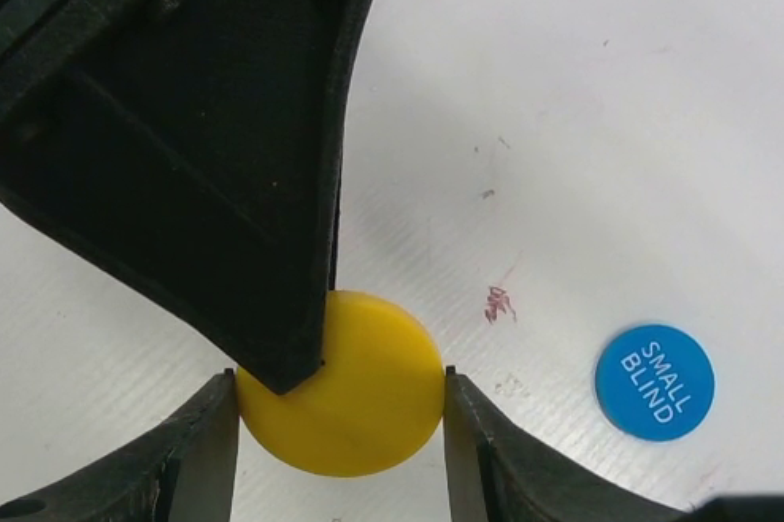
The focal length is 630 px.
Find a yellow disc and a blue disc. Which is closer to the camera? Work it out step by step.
Yellow disc: pixel (367, 411), depth ≈ 14.5 cm
Blue disc: pixel (656, 375), depth ≈ 26.8 cm
Compare the depths: 14.5 < 26.8
Closer: yellow disc
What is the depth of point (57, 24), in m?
0.082
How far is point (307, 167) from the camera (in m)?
0.107
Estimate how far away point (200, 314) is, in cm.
11.5
